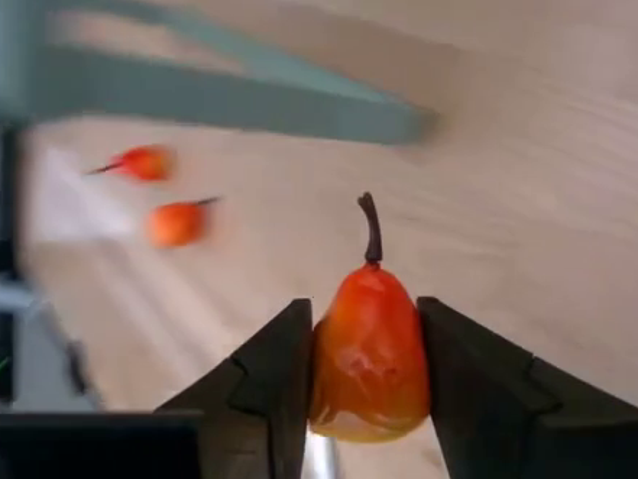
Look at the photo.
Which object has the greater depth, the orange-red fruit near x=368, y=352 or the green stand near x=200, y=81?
In this photo, of the orange-red fruit near x=368, y=352 and the green stand near x=200, y=81, the more distant one is the green stand.
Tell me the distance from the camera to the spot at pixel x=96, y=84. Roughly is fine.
Along the camera's viewing axis, the spot at pixel x=96, y=84 is 10 centimetres out.
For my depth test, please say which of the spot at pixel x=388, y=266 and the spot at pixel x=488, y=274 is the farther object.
When the spot at pixel x=388, y=266 and the spot at pixel x=488, y=274 are compared by camera distance, the farther is the spot at pixel x=388, y=266.
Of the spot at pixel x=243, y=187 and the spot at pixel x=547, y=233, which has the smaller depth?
Of the spot at pixel x=243, y=187 and the spot at pixel x=547, y=233, the lower depth value goes to the spot at pixel x=547, y=233.
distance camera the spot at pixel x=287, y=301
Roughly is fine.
Measured from the camera, the spot at pixel x=287, y=301 is 27 centimetres away.
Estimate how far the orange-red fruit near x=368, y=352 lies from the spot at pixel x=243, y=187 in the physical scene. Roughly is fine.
The Euclidean distance from the spot at pixel x=243, y=187 to the orange-red fruit near x=368, y=352 measures 21 centimetres.
